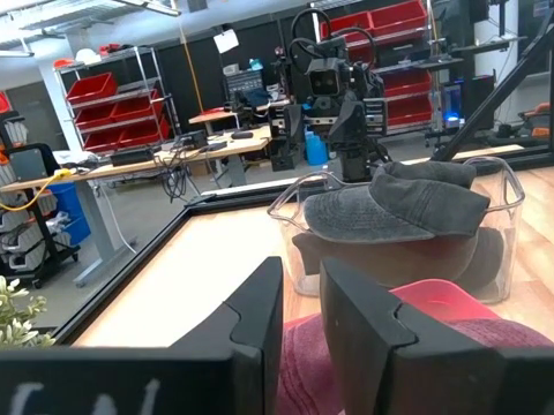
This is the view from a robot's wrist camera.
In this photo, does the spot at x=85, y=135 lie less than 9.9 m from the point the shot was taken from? Yes
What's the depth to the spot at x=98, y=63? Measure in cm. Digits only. 459.2
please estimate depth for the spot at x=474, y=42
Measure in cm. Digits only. 350.2
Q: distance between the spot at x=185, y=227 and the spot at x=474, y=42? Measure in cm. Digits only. 376.1
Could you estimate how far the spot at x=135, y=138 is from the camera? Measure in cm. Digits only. 468.0
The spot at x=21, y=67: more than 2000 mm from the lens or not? Yes
